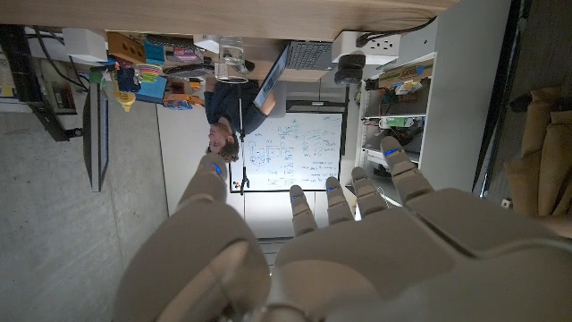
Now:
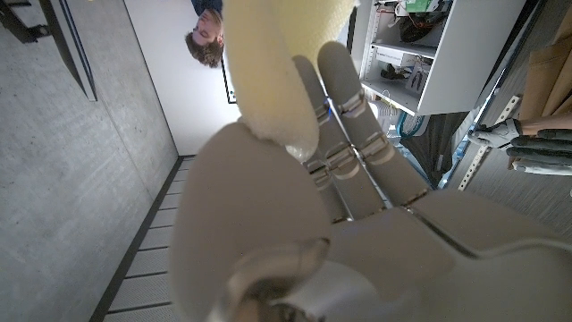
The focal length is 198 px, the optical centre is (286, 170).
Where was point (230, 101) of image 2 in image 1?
[232, 190]
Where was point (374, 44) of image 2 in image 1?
[364, 147]
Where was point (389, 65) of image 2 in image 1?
[379, 165]
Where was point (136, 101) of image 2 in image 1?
[142, 187]
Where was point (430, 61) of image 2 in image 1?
[415, 164]
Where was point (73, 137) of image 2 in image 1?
[67, 221]
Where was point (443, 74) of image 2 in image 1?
[432, 174]
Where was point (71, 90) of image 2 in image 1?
[83, 177]
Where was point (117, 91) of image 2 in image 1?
[127, 178]
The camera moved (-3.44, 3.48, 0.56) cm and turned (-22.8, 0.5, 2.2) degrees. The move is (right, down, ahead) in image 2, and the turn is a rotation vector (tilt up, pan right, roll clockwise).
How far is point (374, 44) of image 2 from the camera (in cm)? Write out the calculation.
In image 1: (364, 147)
Lens distortion: small, but non-square pixels can throw off triangulation
Estimated depth ≈ 190.7 cm
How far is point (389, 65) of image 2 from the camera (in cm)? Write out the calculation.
In image 1: (379, 165)
Lens distortion: small, but non-square pixels can throw off triangulation
Estimated depth ≈ 190.8 cm
